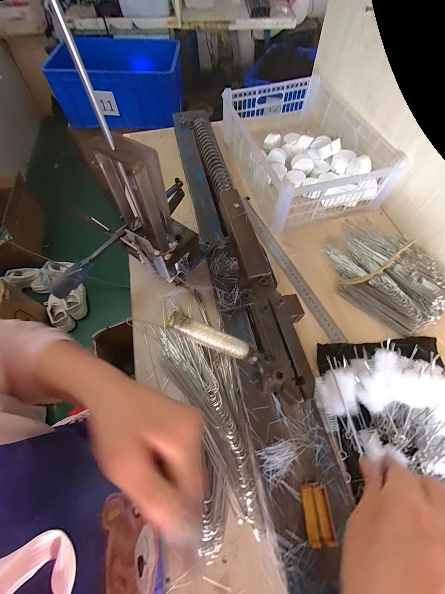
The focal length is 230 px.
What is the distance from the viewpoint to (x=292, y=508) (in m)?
0.276

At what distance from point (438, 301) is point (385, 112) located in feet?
1.316

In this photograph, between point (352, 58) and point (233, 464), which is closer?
point (233, 464)

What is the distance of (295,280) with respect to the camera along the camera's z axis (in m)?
0.470

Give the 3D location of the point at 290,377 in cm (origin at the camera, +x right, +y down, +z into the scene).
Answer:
(6.7, 7.8, 22.9)

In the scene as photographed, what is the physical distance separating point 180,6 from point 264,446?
192.4 centimetres

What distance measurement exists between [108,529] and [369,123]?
801 mm

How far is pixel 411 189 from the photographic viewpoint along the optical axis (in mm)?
464

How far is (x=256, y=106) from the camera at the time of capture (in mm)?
638

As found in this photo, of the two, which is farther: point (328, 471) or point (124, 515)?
point (328, 471)

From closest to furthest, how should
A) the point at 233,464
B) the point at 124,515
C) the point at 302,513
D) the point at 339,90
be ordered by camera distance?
the point at 124,515 < the point at 302,513 < the point at 233,464 < the point at 339,90

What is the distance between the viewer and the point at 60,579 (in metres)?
0.115

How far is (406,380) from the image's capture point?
0.939 ft

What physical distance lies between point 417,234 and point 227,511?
59.5 cm

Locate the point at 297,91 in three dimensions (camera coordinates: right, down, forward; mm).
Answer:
(200, -550, 626)

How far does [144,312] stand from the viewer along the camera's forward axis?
0.446m

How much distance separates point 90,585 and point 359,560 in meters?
0.195

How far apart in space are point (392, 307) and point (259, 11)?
1668mm

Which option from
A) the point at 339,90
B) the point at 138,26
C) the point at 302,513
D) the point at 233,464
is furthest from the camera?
the point at 138,26

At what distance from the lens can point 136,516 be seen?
245 mm

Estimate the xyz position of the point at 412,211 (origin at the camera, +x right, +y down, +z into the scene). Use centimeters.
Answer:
(38.7, -17.5, 47.8)

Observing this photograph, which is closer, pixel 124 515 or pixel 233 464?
pixel 124 515

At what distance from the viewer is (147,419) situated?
0.175 metres
